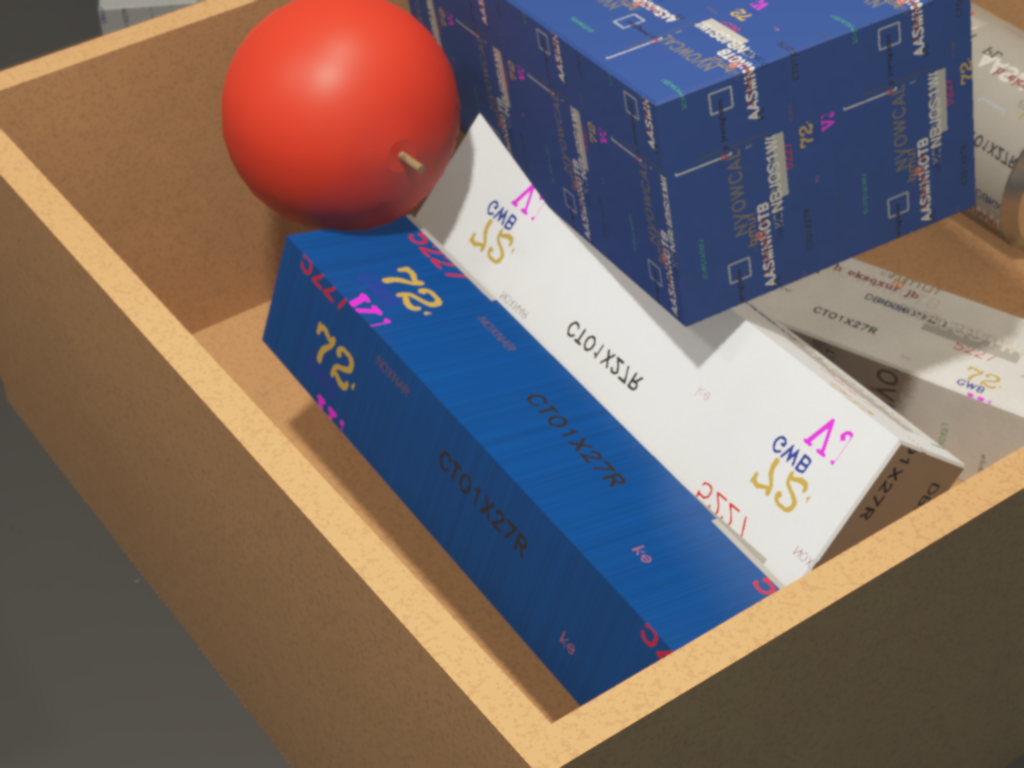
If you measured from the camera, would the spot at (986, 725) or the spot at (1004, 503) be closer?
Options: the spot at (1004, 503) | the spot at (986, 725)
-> the spot at (1004, 503)
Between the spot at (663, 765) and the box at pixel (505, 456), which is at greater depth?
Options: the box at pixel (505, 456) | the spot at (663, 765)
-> the box at pixel (505, 456)
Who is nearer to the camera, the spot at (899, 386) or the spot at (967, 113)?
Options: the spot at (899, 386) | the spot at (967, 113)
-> the spot at (967, 113)
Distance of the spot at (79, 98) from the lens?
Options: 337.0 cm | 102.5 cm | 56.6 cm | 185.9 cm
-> 56.6 cm
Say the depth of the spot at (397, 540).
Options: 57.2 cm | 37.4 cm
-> 57.2 cm
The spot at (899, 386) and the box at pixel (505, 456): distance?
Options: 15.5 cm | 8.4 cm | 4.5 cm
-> 15.5 cm
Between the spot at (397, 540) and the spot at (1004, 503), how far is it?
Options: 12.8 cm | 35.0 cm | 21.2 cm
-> 21.2 cm
